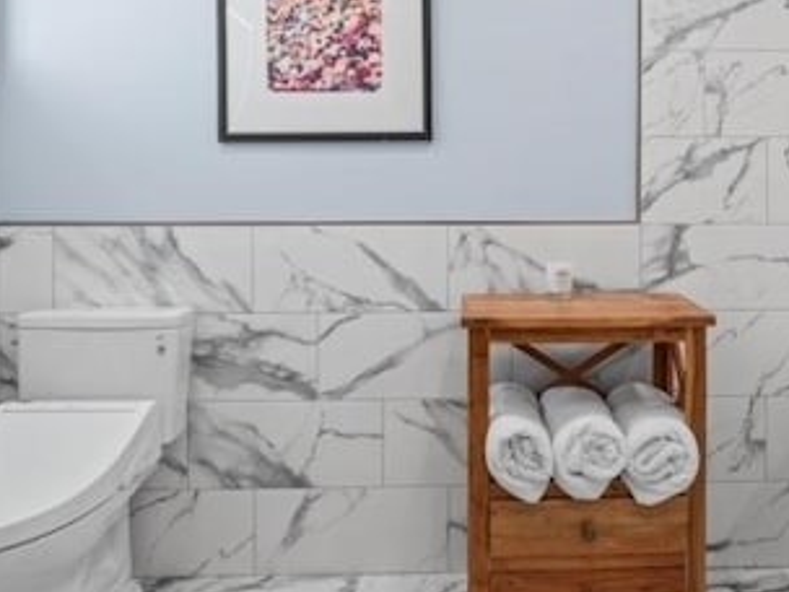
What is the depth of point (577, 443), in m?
2.22
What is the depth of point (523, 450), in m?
2.22
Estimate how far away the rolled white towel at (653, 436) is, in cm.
223.0
